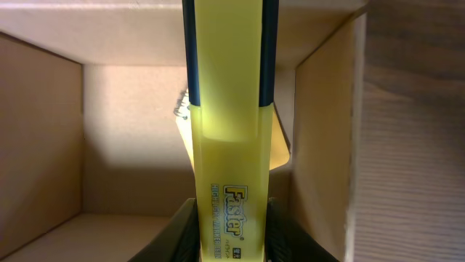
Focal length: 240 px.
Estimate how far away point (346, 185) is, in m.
0.10
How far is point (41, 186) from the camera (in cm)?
16.2
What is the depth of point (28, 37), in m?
0.14
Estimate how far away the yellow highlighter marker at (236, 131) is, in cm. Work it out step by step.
Physical span ~ 2.3 cm
Edges: (192, 131), (271, 131)
Span in the image = 271 - 192 = 79 px
Depth = focal length * physical span / span in the image = 240 * 2.3 / 79 = 7.0 cm
